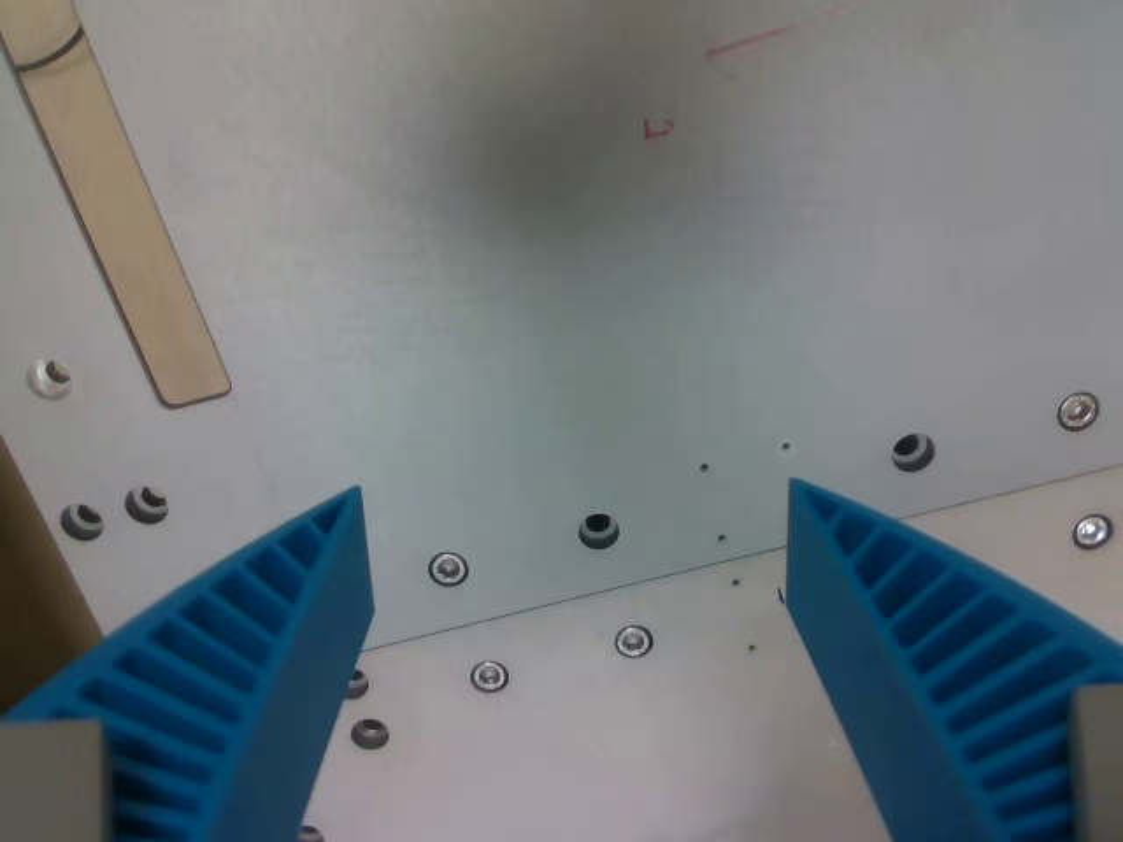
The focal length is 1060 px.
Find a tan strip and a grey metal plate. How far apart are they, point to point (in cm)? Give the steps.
Tan strip: at (123, 211), depth ≈ 31.7 cm
Grey metal plate: at (579, 299), depth ≈ 33.2 cm
Offset across the image ≈ 13.8 cm
Depth offset = 33.2 - 31.7 = 1.5 cm
Distance = √(offset across the image² + depth offset²) = √(13.8² + 1.5²) = 13.9 cm
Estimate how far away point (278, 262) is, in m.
0.325
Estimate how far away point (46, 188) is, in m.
0.314
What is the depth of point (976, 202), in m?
0.323
